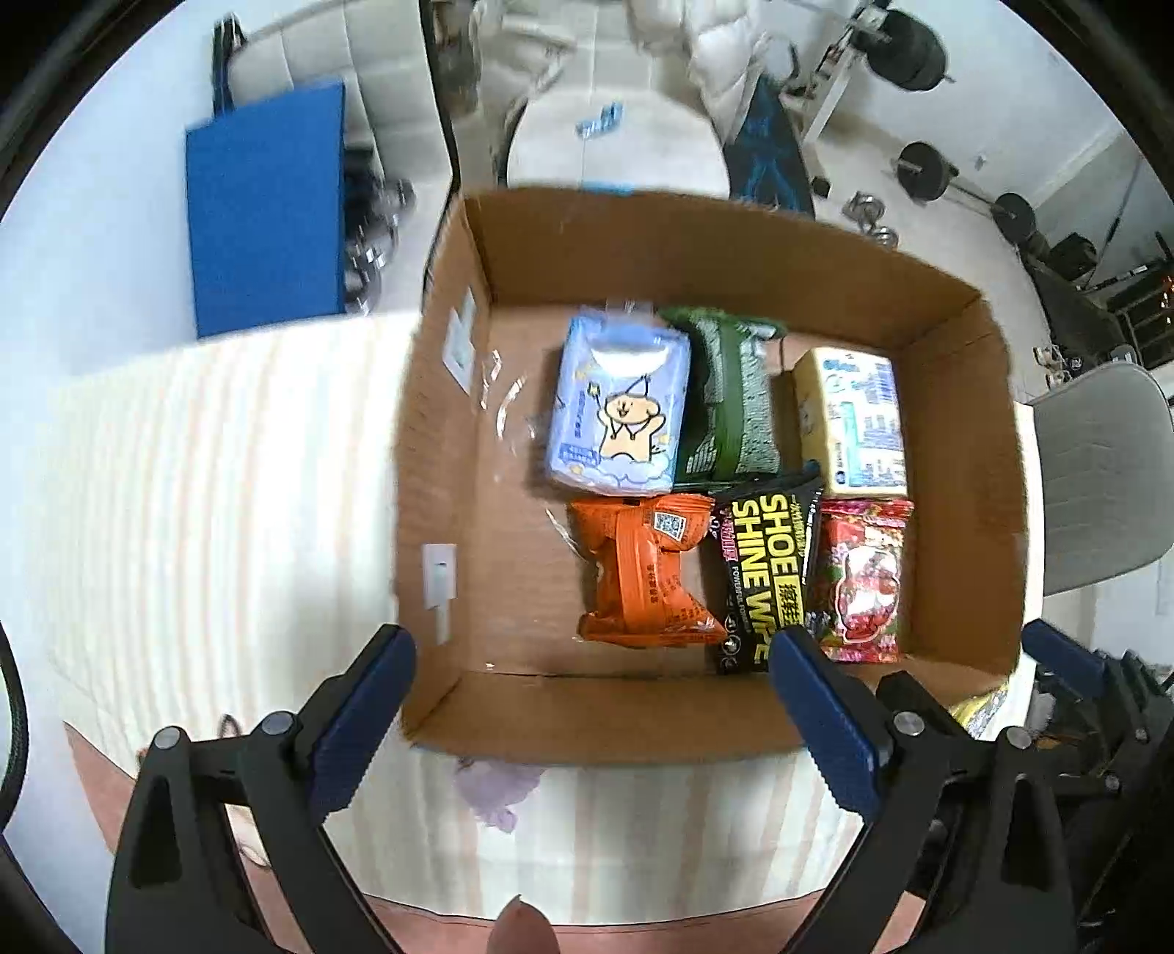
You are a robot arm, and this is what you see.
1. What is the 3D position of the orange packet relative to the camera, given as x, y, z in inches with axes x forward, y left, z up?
(8.4, -0.9, -0.8)
